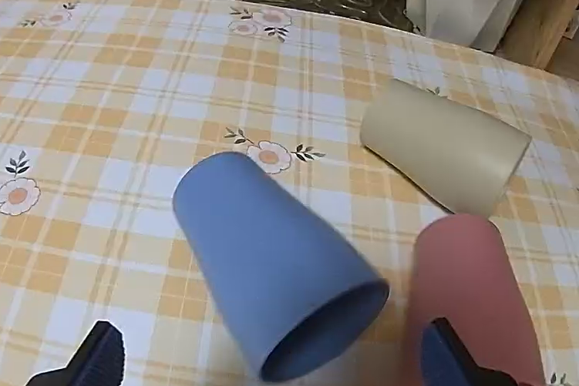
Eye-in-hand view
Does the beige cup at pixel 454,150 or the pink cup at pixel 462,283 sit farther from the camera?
beige cup
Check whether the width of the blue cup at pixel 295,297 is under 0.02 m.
No
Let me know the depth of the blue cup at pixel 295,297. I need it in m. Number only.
0.179
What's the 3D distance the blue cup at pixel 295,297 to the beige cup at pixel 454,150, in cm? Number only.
15.3
